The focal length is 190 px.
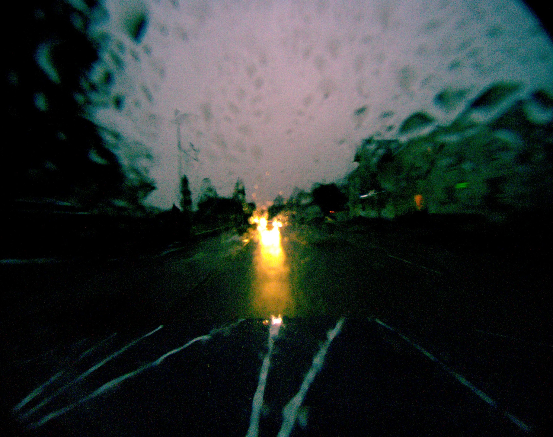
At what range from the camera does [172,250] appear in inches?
438

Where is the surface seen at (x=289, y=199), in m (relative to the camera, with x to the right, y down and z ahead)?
(3.48, -6.04, 56.11)

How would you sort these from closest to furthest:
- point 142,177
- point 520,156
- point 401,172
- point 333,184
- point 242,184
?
1. point 142,177
2. point 520,156
3. point 401,172
4. point 333,184
5. point 242,184

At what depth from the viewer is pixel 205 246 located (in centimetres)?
1215

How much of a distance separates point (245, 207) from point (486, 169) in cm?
5098

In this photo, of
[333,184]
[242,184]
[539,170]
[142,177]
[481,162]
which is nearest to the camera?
[142,177]

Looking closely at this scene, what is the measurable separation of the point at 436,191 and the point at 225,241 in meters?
20.0

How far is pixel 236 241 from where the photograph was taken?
48.8ft

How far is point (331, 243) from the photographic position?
1246cm

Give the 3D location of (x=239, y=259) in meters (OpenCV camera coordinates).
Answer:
(-1.66, 1.68, 8.36)

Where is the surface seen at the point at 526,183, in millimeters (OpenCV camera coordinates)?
(15842, -2346, 12349)

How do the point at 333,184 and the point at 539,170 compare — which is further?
the point at 333,184

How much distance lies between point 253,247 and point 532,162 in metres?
18.1

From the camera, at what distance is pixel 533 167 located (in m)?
12.0

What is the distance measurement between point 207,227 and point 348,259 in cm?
1344

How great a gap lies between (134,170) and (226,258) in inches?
242

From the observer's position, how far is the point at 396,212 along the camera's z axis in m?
24.7

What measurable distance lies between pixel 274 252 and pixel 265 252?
1.85 ft

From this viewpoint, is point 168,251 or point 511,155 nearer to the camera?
point 168,251

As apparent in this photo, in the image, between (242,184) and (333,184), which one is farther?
(242,184)

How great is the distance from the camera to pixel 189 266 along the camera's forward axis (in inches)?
280

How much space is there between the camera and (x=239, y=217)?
43959 millimetres

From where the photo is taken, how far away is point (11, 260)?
82.6 inches
